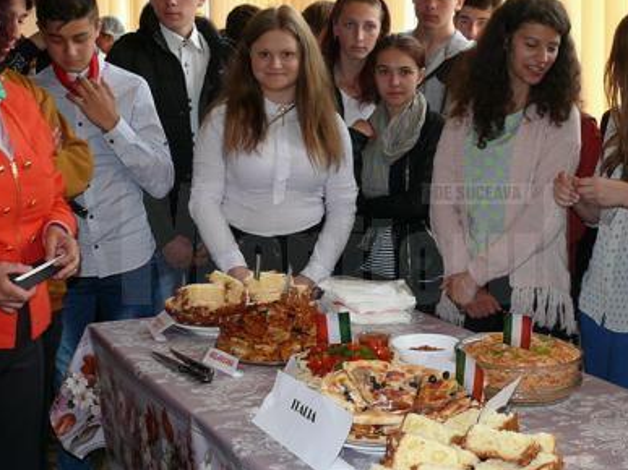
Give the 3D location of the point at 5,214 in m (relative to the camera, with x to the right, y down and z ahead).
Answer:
(-0.55, -0.04, 1.68)

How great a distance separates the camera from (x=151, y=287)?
2691mm

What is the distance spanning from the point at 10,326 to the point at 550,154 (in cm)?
136

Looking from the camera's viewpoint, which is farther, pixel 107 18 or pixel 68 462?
pixel 107 18

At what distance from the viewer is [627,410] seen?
1.47m

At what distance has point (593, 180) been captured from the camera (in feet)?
6.89

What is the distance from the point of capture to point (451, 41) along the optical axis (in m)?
3.20

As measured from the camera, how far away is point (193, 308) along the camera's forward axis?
1.97 metres

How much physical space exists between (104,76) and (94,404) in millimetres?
946

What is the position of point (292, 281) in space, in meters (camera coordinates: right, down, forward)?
(-0.05, 0.11, 2.15)

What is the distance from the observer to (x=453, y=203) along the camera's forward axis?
7.99 feet

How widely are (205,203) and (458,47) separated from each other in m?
1.20

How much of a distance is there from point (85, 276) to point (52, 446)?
1.07 m

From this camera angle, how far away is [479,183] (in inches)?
94.2

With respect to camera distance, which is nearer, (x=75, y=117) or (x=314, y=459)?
(x=314, y=459)

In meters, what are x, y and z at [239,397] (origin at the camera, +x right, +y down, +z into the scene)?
(-0.13, 0.28, 1.59)

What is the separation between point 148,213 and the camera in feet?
9.37

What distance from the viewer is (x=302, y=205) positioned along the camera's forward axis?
2478mm

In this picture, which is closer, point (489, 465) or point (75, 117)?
point (489, 465)

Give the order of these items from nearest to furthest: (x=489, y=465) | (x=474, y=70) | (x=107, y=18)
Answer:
(x=489, y=465), (x=474, y=70), (x=107, y=18)

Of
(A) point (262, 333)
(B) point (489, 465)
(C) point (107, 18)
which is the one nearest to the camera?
(B) point (489, 465)

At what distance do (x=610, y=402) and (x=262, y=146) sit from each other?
48.5 inches

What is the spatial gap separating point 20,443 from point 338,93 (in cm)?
159
